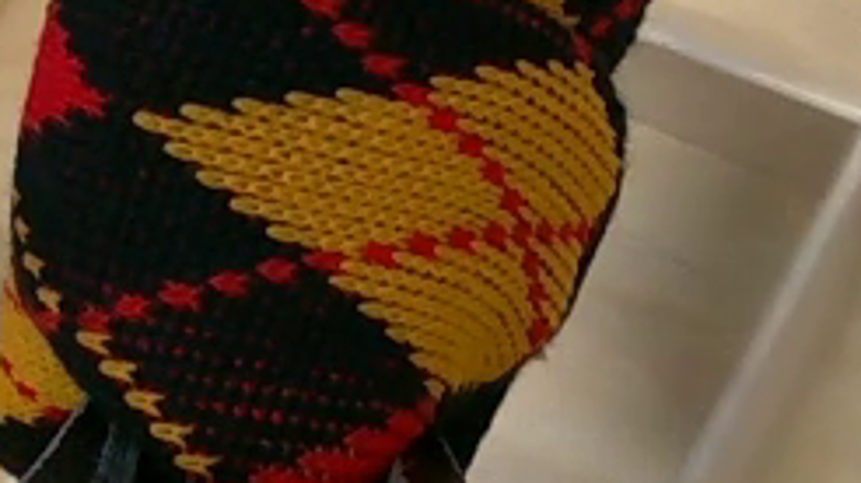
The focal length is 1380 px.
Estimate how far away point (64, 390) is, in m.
0.120
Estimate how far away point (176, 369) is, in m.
0.111
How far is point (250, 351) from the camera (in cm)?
11.0
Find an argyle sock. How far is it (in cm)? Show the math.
Location: (320, 155)
Edge pixels: (15, 171), (569, 309)
Span in the image = sqrt((569 - 15)^2 + (309 - 171)^2) = 571 px
Actual span: about 4.9 cm
Depth = focal length * actual span / span in the image = 1380 * 4.9 / 571 = 11.8 cm
